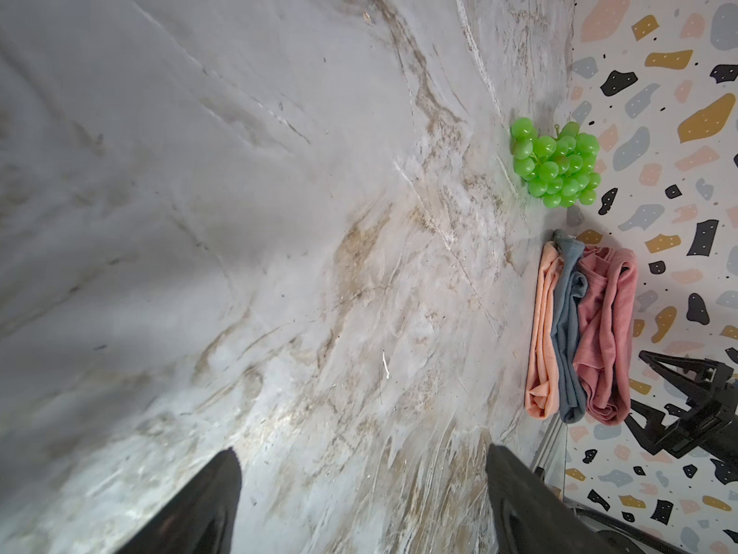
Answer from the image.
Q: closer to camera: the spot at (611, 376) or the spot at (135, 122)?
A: Looking at the spot at (611, 376) and the spot at (135, 122), the camera sits closer to the spot at (135, 122).
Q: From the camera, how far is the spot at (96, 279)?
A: From the viewpoint of this photo, the spot at (96, 279) is 3.6 inches away.
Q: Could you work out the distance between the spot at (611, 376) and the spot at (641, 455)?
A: Straight-line distance, the spot at (611, 376) to the spot at (641, 455): 13.3 inches.
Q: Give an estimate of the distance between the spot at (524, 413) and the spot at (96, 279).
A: The spot at (524, 413) and the spot at (96, 279) sit about 18.7 inches from each other.
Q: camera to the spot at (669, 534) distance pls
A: The spot at (669, 534) is at a depth of 22.9 inches.
